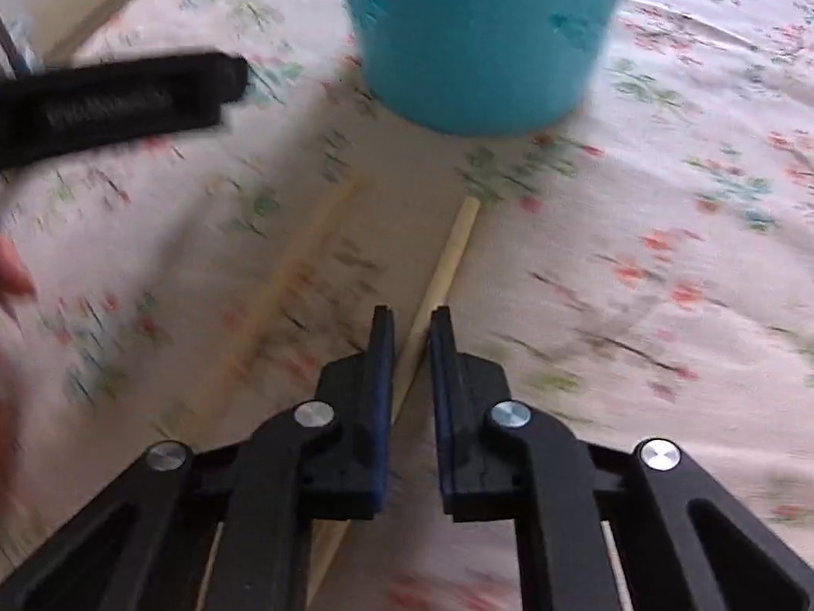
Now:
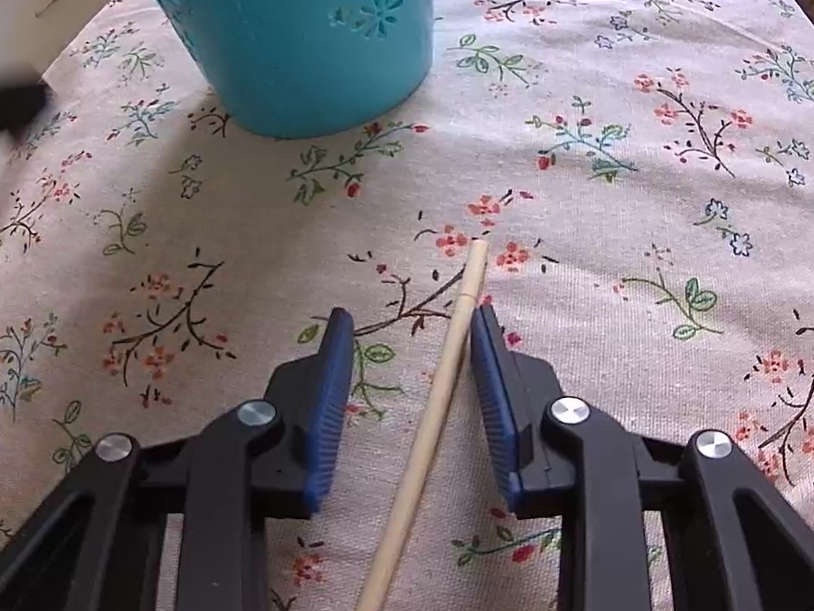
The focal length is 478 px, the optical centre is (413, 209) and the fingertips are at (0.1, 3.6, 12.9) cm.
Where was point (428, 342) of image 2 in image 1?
[616, 373]
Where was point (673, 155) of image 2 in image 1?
[802, 216]
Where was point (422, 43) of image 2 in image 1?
[598, 61]
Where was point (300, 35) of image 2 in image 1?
[518, 31]
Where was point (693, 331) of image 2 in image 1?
out of view
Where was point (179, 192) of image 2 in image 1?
[320, 172]
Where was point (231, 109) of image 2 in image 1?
[379, 88]
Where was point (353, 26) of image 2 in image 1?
[567, 35]
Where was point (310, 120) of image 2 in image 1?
[478, 119]
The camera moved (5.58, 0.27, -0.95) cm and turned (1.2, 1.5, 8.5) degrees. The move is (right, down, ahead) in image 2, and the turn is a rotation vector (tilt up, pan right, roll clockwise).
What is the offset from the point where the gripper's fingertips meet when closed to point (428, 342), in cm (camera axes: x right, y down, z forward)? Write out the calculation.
In image 1: (616, 373)
Lens distortion: too large to triangulate
Depth ≈ 12.9 cm
Right of the camera = (x - centre x) · depth / focal length = (428 - 413) · 12.9 / 478 = 0.4 cm
Down from the camera = (y - centre y) · depth / focal length = (342 - 209) · 12.9 / 478 = 3.6 cm
From the fingertips = (right, down, depth) - fingertips = (0.4, 3.6, 12.9) - (0.1, 3.6, 12.9) = (0.3, 0.0, 0.0) cm
Between the fingers? yes
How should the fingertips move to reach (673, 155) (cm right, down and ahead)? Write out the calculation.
In image 1: (802, 216)
Lens distortion: too large to triangulate
Depth ≈ 15.6 cm
Right of the camera ≈ 9.5 cm
Down from the camera ≈ -2.0 cm
From the fingertips = (right, down, depth) - fingertips = (9.5, -2.0, 15.6) - (0.1, 3.6, 12.9) = (9.4, -5.6, 2.7) cm
Between the fingers? no
